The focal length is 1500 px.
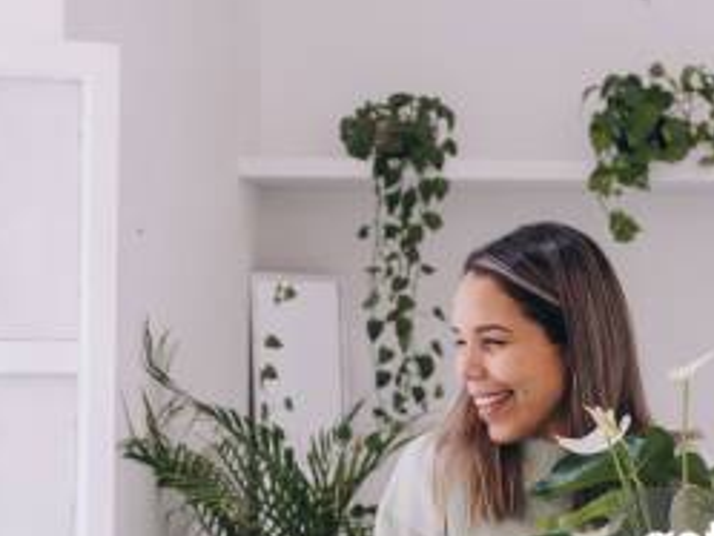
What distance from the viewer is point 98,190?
2.47 meters

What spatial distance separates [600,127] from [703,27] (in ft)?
1.90

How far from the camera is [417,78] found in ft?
14.2

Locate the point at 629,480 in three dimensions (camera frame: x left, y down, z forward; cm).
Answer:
(-22, 17, 120)

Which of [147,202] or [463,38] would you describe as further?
[463,38]

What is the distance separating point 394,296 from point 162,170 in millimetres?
1195

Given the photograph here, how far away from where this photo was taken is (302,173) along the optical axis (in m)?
4.01

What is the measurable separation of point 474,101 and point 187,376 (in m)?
1.40

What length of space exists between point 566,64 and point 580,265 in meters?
2.93

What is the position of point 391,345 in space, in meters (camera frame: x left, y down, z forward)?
(-0.10, 0.22, 4.20)

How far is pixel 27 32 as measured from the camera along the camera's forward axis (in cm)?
255

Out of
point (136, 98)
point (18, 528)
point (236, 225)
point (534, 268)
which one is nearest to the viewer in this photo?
point (534, 268)

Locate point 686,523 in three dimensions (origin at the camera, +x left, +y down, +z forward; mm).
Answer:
(-264, 204, 1174)

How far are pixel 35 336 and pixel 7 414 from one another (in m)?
0.13

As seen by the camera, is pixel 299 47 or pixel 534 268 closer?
pixel 534 268

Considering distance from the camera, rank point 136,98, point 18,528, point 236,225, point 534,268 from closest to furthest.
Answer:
point 534,268
point 18,528
point 136,98
point 236,225

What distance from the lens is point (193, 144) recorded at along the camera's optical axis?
11.3 ft

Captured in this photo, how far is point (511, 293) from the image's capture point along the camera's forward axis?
4.69 ft

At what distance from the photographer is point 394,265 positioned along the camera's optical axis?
4189 mm

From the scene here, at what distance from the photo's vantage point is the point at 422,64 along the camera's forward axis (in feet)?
14.2

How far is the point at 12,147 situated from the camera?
2.47m

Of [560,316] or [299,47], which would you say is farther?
[299,47]

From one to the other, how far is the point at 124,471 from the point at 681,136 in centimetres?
178
